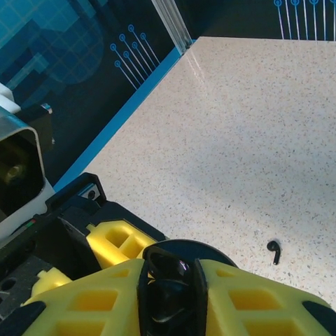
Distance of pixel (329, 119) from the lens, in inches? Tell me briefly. The distance from the camera to pixel (329, 119) is 18.0 inches.
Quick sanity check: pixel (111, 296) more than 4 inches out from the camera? no
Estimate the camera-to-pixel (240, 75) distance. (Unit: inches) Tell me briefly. In this image, the depth of pixel (240, 75) is roughly 24.5 inches.
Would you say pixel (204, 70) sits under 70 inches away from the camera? yes
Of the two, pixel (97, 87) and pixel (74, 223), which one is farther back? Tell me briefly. Given pixel (97, 87) and pixel (74, 223), the farther one from the lens is pixel (97, 87).
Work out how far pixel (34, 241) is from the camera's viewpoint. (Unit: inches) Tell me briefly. Pixel (34, 241) has a depth from the camera of 5.3 inches.
